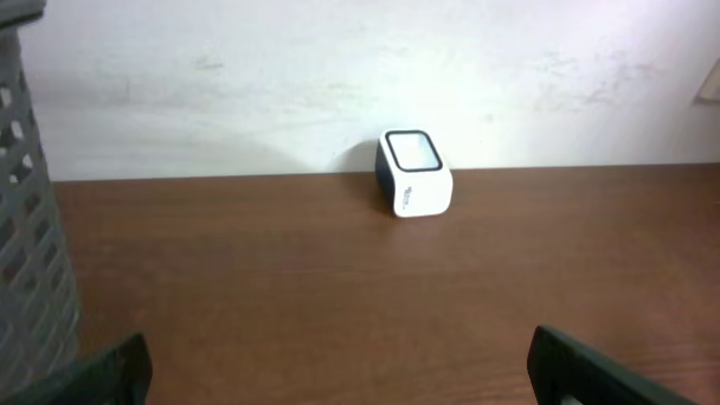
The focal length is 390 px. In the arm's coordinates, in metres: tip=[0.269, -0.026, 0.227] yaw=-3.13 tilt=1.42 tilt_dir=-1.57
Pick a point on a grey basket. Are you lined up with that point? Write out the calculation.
Grey basket: at (21, 308)
Where the gripper would land if lowered straight down: below the picture
Offset right in the picture ≈ -0.187 m
Offset up in the picture ≈ 0.097 m
Picture right, in the arm's axes = (cos(yaw), sin(yaw)) = (cos(-3.13), sin(-3.13)) = (-1.000, -0.012)
Picture up, in the arm's axes = (-sin(yaw), cos(yaw)) = (0.012, -1.000)
Move = offset right × picture right + offset up × picture up = -0.187 × (-1.000, -0.012) + 0.097 × (0.012, -1.000) = (0.188, -0.095) m
Goal = tip + move = (0.269, -0.026) + (0.188, -0.095) = (0.457, -0.121) m
Distance to move = √(0.188² + (-0.095)²) = 0.211 m
Lined up (within 0.02 m)? 0.211 ≥ 0.02, so no
